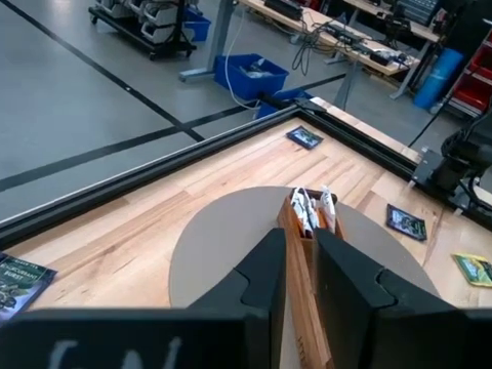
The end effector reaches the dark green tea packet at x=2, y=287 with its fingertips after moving 0.264m left, 0.139m down and 0.162m forward.
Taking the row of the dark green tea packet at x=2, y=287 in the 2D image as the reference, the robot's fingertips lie above it.
